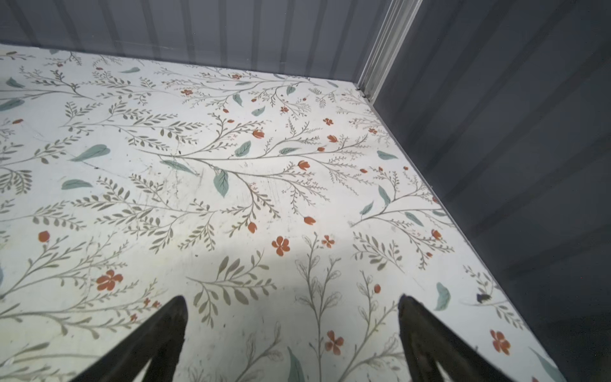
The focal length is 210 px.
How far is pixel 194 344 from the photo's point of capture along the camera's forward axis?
0.459 ft

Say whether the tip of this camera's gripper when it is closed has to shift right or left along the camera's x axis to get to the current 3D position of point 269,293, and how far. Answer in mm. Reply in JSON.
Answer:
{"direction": "left", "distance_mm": 19}

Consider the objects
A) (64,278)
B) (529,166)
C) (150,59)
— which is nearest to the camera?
(64,278)

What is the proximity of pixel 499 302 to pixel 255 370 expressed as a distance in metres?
0.226

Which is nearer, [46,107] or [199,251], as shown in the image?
[199,251]

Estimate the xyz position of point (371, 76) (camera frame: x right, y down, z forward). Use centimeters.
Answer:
(16.6, -21.9, 45.7)

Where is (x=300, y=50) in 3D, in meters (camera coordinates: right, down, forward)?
(0.012, -0.248, 0.419)

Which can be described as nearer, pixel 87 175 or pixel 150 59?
pixel 87 175

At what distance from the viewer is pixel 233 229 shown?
19.4 cm

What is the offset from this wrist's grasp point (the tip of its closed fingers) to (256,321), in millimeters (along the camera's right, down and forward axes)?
(-26, 41, 60)

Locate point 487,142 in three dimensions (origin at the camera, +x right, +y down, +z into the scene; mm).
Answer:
(242, -52, 268)

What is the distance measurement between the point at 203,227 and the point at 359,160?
20.6 centimetres

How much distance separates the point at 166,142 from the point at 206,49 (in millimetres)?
237

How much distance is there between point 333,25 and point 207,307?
1.493 ft

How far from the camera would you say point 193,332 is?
143mm

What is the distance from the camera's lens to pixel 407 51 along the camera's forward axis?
1.271 feet

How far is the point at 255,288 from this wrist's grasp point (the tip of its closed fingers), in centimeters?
8.3

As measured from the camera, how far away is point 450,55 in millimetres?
310

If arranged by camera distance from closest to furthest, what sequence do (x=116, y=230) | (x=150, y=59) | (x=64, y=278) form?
(x=64, y=278) → (x=116, y=230) → (x=150, y=59)

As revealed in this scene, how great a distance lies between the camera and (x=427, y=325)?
7.5 cm

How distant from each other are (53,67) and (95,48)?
0.324 feet

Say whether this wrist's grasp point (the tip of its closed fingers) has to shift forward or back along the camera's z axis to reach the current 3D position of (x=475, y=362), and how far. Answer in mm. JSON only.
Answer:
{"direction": "back", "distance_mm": 35}

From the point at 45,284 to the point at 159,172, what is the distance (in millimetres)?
110

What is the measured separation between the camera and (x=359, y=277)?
189 mm

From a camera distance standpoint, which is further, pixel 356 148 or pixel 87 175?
pixel 356 148

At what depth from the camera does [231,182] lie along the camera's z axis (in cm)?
22.6

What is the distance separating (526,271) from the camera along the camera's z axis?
0.230 m
